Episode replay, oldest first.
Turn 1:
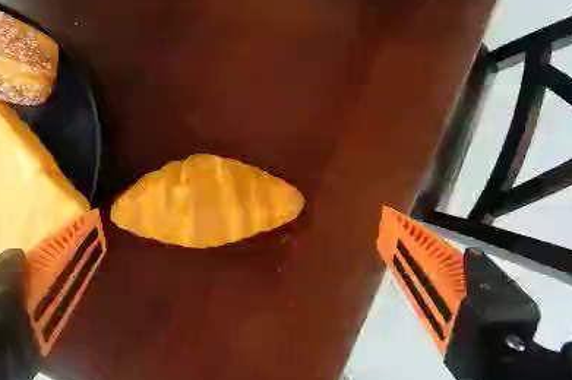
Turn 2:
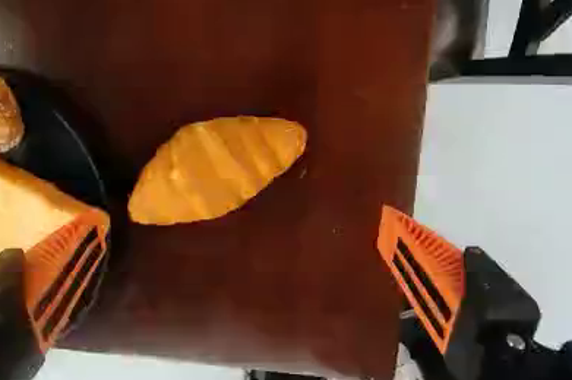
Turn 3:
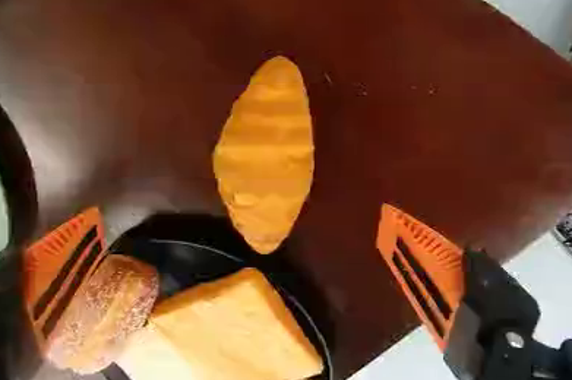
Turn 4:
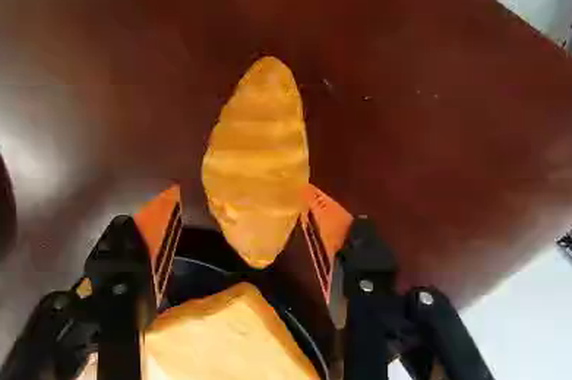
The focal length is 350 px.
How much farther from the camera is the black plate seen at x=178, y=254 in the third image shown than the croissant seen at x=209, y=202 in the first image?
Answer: 6.3 cm
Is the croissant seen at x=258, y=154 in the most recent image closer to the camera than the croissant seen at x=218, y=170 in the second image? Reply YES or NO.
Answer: YES
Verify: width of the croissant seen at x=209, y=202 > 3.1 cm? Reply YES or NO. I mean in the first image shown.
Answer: YES
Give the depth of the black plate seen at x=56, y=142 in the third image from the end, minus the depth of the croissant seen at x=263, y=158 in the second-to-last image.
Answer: 6.0 cm
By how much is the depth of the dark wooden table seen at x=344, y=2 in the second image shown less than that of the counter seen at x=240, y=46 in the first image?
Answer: 5.0 cm
